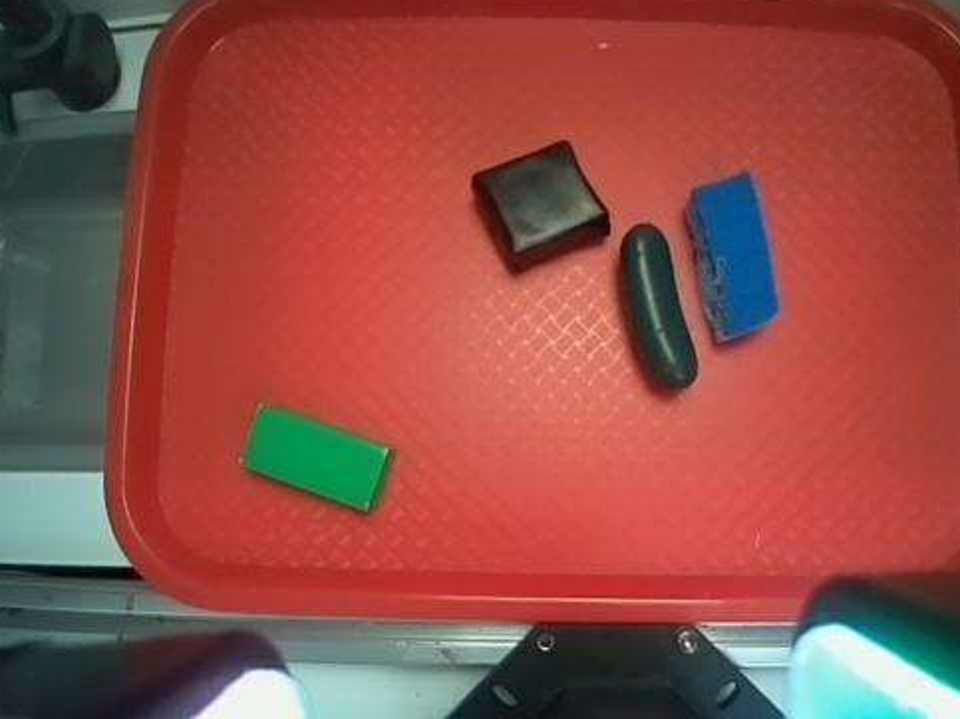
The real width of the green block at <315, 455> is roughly 3.0 cm.
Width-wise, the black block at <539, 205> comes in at 4.6 cm.
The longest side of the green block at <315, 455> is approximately 6.2 cm.
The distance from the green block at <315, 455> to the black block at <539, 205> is 14.3 cm.
